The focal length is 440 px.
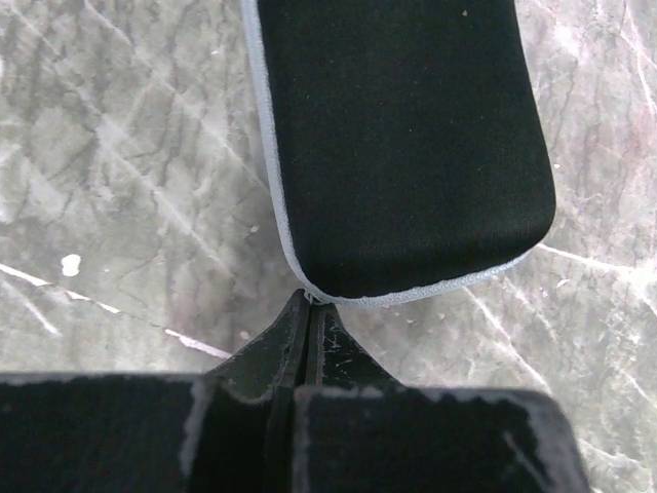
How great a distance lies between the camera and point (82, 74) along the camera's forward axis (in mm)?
149

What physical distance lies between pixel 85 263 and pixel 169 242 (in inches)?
1.08

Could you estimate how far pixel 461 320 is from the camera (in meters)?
0.163

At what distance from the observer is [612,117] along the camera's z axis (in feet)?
0.580

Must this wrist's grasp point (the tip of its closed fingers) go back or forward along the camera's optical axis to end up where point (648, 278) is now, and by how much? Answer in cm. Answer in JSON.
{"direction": "forward", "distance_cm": 2.5}

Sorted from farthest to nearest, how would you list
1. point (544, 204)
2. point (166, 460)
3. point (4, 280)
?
point (4, 280), point (544, 204), point (166, 460)

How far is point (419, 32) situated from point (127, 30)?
101mm

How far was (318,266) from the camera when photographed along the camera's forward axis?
112 mm

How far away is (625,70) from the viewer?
0.179 m

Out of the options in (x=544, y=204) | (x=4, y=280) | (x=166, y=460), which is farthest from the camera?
(x=4, y=280)

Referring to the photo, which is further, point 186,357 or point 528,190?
point 186,357

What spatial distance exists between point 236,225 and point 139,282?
37 mm

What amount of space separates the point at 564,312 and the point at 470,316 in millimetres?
38

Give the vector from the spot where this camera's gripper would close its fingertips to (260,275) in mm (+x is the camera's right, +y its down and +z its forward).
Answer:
(-19, -8, 4)

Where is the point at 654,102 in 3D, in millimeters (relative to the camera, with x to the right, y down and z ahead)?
(135, -60, 180)

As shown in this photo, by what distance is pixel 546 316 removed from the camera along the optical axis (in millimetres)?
167

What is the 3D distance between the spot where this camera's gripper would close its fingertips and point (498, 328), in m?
0.071

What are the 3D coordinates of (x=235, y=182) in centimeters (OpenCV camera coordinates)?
(-3.2, -2.2, 15.4)

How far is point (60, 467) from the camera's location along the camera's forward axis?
0.030 m

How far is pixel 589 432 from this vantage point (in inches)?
6.57

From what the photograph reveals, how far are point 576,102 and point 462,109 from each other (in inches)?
3.49

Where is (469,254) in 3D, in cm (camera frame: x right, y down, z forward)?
(3.6, 0.2, 11.2)

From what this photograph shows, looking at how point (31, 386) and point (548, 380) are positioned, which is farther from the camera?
point (548, 380)

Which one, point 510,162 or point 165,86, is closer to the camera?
point 510,162

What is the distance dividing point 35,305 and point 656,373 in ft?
0.752

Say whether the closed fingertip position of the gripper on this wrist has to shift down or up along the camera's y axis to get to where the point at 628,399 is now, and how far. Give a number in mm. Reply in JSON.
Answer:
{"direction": "down", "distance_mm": 41}

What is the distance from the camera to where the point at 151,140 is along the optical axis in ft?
0.496
